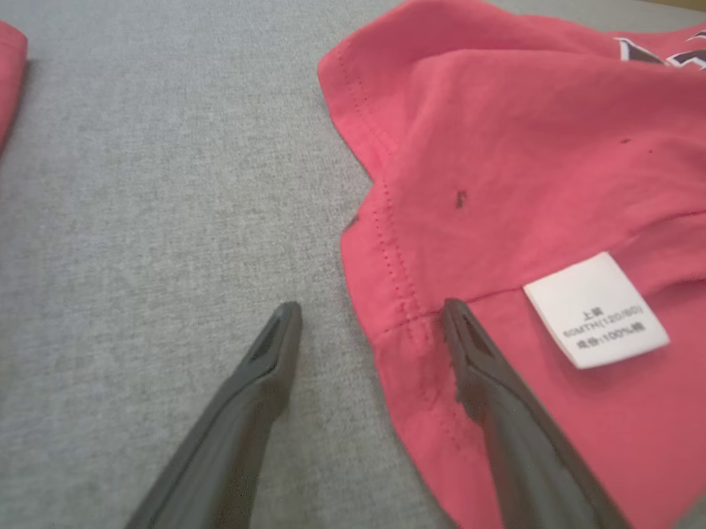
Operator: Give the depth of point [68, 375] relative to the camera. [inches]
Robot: Approx. 3.6 in.
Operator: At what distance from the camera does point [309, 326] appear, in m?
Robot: Approx. 0.102 m.
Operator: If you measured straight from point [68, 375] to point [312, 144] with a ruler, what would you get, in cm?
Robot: Approx. 10.6 cm.
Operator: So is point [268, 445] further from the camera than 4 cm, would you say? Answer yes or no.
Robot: Yes.
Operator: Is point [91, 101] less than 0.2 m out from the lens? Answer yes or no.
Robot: Yes.
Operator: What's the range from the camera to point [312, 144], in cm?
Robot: Approx. 14.1 cm.
